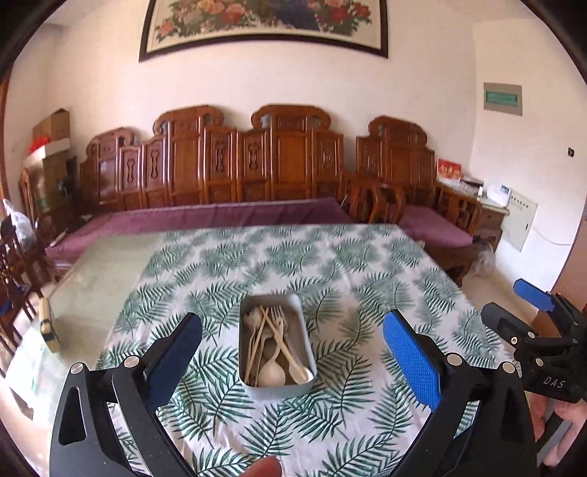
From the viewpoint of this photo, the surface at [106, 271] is 0.56 m away.
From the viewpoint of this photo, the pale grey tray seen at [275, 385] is 0.31 m away.
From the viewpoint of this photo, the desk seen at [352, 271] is 0.63 m away.
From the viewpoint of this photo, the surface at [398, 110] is 1.32 m away.
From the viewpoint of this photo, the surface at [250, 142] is 1.32 m away.
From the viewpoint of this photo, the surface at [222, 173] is 1.36 m away.
